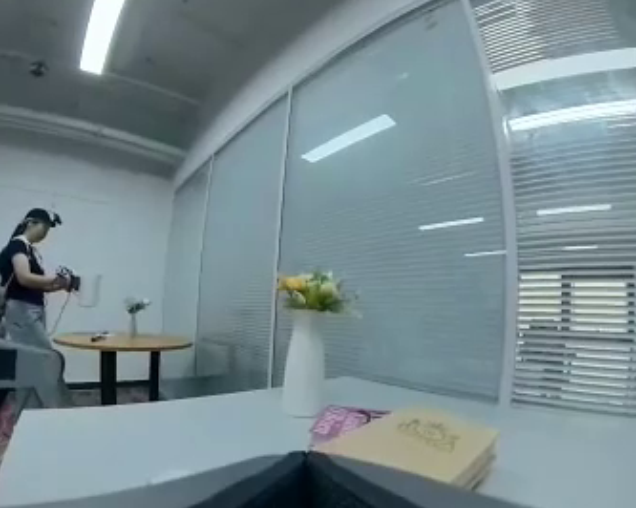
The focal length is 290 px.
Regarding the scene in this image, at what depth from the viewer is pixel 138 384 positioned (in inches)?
111.40

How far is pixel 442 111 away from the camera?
1.022 m

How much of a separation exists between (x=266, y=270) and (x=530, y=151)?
1326 mm

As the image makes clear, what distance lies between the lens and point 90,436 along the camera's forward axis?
0.335 meters

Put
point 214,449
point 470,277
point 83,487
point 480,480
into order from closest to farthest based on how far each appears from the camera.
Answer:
point 83,487 < point 480,480 < point 214,449 < point 470,277

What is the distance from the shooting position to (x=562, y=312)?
2.052ft

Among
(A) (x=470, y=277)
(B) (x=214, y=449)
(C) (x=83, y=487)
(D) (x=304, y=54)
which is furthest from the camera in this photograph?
(D) (x=304, y=54)

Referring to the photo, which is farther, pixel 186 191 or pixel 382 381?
pixel 186 191

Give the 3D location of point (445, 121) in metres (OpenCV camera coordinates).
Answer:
(0.462, -0.497, 1.002)

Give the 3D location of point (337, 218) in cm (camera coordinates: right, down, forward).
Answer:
(8.5, -15.8, 129.8)

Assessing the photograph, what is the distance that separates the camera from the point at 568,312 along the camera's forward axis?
0.615 m

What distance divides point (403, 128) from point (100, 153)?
3.664m

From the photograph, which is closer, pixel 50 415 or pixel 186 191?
pixel 50 415

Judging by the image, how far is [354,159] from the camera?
129.9cm

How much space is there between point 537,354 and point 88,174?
4234 millimetres

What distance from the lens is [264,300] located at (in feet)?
5.169

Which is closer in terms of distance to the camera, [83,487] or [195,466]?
[83,487]

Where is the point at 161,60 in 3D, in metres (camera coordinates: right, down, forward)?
(-1.708, -2.265, 2.830)

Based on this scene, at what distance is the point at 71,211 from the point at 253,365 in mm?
2969

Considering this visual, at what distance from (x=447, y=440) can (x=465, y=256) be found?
66.5 cm

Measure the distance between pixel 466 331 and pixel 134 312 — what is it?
86.45 inches

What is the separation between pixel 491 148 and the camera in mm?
862

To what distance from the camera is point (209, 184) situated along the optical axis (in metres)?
2.572
